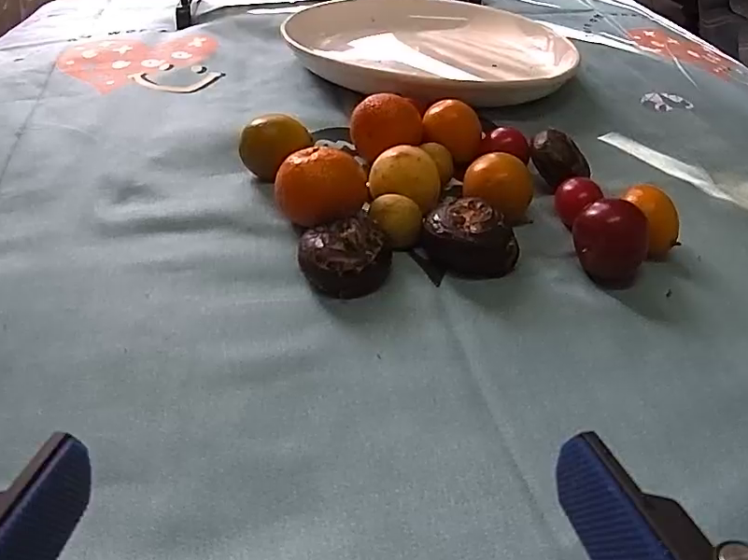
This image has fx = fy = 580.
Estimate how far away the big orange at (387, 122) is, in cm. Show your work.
Actual size: about 4.2 cm
Endpoints: (351, 136), (417, 111)
Size in pixels = sqrt((417 - 351)^2 + (136 - 111)^2) = 71 px
Depth = focal length * actual size / size in pixels = 580 * 4.2 / 71 = 34.3 cm
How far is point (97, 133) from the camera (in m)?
0.377
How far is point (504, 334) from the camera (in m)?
0.232
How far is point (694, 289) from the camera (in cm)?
24.5
